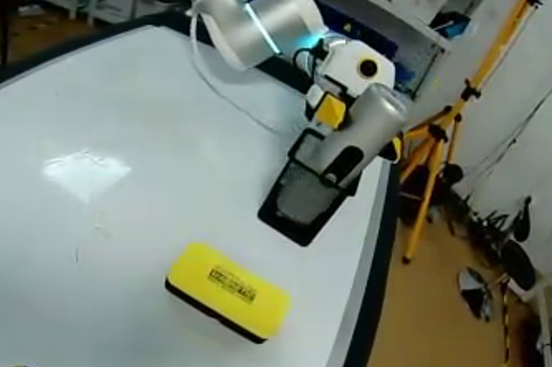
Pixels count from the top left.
Image-space vertical direction needed to move the holder @ (314, 192) onto the eraser @ (227, 291): up or down?
A. up
B. down
B
When the holder @ (314, 192) is moved to the eraser @ (227, 291), does it go right or left in the photo?
A. left
B. right
A
